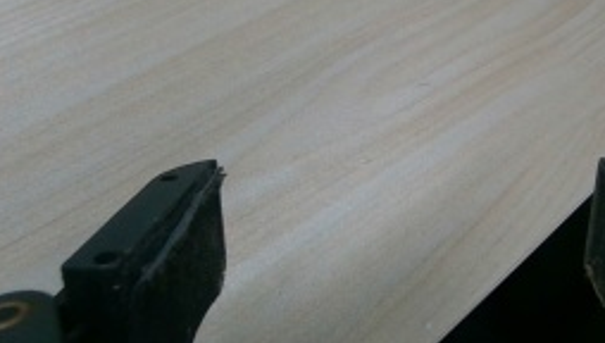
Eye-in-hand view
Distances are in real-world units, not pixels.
- distance from point (x=15, y=101) to point (x=368, y=334): 11.1 cm
- point (x=425, y=294) camera range: 12.8 cm
- point (x=510, y=89) depth from viewpoint: 16.1 cm
- Distance (point (x=510, y=89), point (x=246, y=246)): 9.8 cm
- deeper object, point (x=58, y=117) vs point (x=368, y=334): point (x=58, y=117)
- distance camera to point (x=229, y=55): 16.0 cm
- distance point (x=425, y=294) to point (x=58, y=117): 10.7 cm
